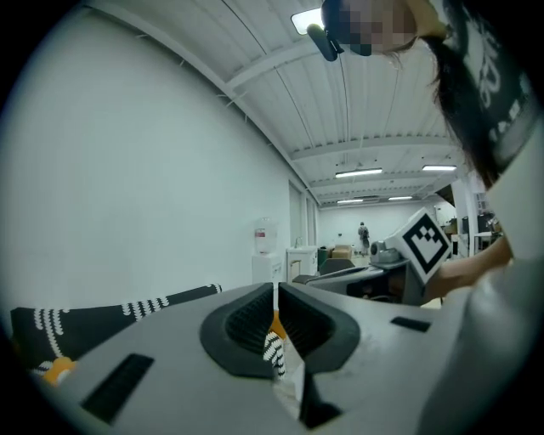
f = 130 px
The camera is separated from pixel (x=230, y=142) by 4.5 ft.
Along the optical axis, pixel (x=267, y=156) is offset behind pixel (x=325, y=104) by 2.3 ft.
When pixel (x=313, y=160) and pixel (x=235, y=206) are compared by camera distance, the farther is pixel (x=313, y=160).
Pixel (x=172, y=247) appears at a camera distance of 2.6 ft.
